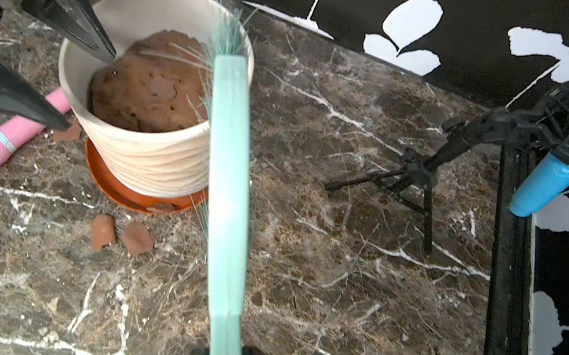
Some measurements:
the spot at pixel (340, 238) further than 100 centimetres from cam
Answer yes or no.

No.

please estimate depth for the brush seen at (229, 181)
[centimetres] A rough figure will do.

Somewhere near 8 centimetres.

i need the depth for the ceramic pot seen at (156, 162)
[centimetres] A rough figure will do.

Depth: 31 centimetres.

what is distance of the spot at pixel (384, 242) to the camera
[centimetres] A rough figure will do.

The depth is 50 centimetres.

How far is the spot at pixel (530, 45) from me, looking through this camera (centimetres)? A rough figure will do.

Depth: 59 centimetres.

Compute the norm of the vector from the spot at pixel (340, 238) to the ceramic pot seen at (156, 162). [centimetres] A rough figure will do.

Around 29 centimetres.

